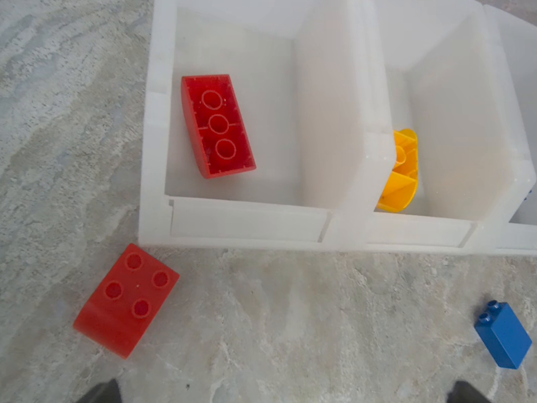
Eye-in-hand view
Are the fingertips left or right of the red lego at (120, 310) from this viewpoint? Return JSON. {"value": "right"}
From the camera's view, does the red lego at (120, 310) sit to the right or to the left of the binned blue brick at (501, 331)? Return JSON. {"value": "left"}
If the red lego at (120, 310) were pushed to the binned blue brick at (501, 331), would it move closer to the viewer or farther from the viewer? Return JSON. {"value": "farther"}
